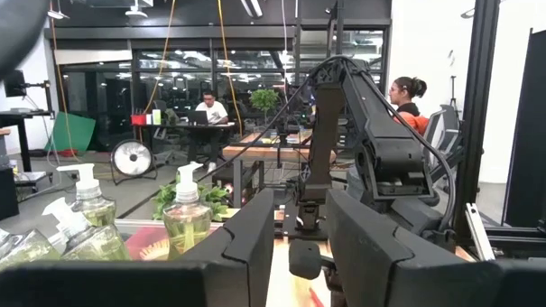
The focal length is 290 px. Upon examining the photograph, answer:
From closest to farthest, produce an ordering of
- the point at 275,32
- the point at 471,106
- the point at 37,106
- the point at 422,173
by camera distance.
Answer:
the point at 422,173
the point at 471,106
the point at 37,106
the point at 275,32

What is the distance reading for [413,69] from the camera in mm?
4047

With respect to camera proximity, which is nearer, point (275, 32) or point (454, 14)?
point (454, 14)

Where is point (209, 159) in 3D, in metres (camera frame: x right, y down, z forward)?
(-0.937, 0.088, 4.353)

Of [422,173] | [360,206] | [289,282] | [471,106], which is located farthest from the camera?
[471,106]

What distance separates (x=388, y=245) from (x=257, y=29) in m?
4.899

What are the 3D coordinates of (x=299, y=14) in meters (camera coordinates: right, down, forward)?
(0.398, -2.100, 4.407)

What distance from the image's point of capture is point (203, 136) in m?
4.363

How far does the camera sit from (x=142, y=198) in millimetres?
3534

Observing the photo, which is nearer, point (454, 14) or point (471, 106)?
point (471, 106)

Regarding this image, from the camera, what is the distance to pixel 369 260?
0.219 ft

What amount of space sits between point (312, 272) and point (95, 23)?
5.713m

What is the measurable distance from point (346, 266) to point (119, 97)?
18.430ft

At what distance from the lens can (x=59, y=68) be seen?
4.962 meters

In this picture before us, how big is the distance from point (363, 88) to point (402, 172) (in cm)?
15.2

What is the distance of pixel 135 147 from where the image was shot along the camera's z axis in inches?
154.34

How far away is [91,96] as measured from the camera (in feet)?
16.427

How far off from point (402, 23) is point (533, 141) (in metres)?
2.651

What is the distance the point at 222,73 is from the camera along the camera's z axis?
15.457 ft

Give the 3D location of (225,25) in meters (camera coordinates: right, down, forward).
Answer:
(-0.751, -2.006, 4.579)

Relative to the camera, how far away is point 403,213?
322mm

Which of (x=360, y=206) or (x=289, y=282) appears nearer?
(x=360, y=206)

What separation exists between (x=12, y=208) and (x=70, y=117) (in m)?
2.446
